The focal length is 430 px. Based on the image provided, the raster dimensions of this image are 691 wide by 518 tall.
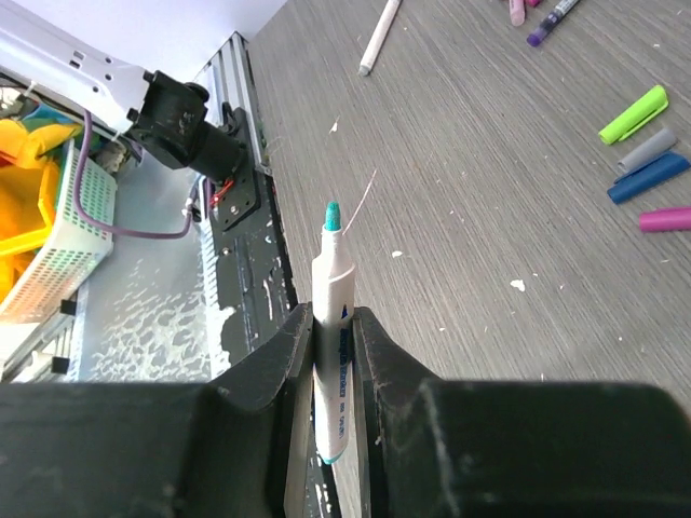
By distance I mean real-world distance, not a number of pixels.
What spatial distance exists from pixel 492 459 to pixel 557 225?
0.292m

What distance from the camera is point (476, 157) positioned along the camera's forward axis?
34.4 centimetres

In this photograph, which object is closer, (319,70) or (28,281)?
(319,70)

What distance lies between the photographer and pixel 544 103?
32.0cm

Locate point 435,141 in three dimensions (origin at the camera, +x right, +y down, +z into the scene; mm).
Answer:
(85, -108, 376)

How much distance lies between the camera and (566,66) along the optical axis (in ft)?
1.046

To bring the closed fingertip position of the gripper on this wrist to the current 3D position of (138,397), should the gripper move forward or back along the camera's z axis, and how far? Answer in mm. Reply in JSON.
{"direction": "back", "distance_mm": 116}

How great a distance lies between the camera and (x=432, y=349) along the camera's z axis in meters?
0.314

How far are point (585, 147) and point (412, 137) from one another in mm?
151

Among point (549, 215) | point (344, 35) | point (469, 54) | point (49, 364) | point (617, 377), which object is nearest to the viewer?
point (617, 377)

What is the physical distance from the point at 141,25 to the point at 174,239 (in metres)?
0.371

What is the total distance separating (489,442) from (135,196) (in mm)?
851

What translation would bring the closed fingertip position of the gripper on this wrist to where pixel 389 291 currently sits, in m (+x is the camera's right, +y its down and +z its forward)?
(0.044, 0.006, 0.207)

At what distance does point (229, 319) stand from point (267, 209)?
0.135 meters

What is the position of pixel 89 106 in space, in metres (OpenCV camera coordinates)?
(-0.256, -0.161, 0.429)

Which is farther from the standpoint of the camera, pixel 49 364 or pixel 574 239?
pixel 49 364

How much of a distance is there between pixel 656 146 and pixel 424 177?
16.6 cm

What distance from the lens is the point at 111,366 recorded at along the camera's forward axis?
620 millimetres

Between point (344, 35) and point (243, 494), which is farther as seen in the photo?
point (344, 35)

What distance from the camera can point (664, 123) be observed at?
0.866 ft

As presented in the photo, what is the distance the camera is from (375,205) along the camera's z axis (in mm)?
397

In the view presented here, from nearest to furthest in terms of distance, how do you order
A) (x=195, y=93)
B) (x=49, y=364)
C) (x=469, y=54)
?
(x=469, y=54)
(x=195, y=93)
(x=49, y=364)

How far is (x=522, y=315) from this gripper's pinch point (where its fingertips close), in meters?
0.182

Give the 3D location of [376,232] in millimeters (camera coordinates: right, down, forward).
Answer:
(33, -28, 386)

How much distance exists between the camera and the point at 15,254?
2.448 feet

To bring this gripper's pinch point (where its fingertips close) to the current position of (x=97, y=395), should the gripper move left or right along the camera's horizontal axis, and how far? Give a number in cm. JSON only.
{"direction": "left", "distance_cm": 1.7}

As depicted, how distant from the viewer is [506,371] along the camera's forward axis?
276 mm
